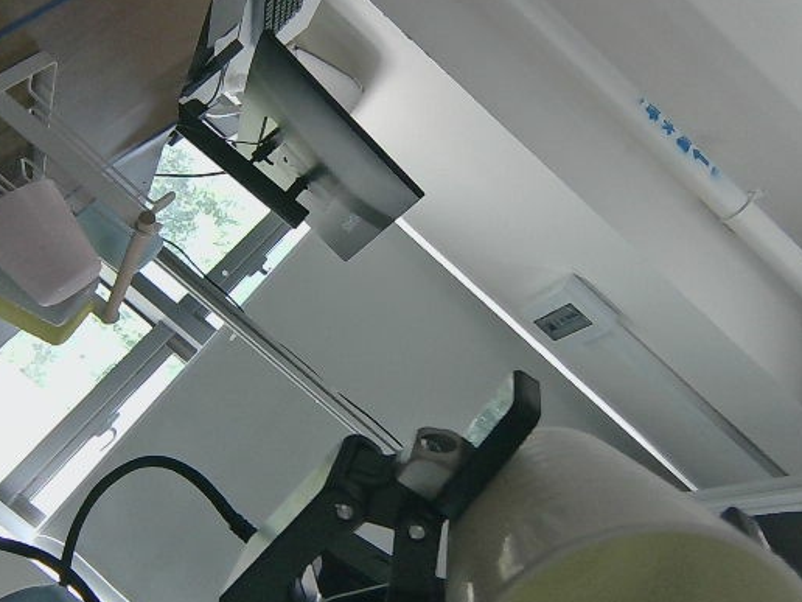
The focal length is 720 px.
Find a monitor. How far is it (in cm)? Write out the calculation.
Location: (300, 154)
Edge pixels: (243, 100), (374, 237)
Apparent size = √((374 − 243)² + (237 − 100)²) = 190 px
Physical size ≈ 31.3 cm
Depth = focal length × physical size / apparent size = 720 × 31.3 / 190 = 118.6 cm
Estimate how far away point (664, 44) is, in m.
2.653
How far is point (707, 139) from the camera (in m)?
2.769
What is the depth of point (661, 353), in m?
2.711
